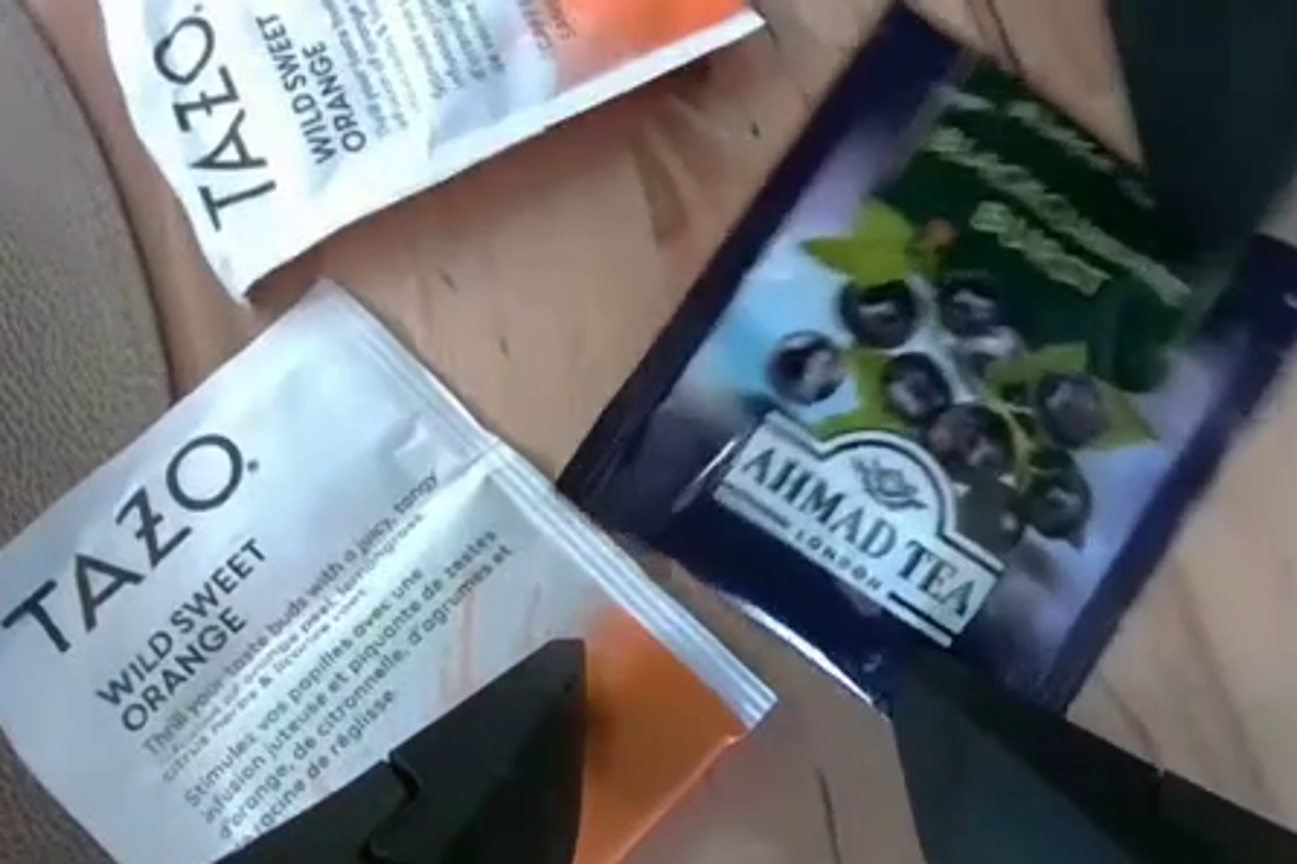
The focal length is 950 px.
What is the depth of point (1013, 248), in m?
0.12
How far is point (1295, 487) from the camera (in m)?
0.11
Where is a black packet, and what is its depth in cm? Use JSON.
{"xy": [934, 405], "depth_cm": 11.4}
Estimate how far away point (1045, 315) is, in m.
0.11
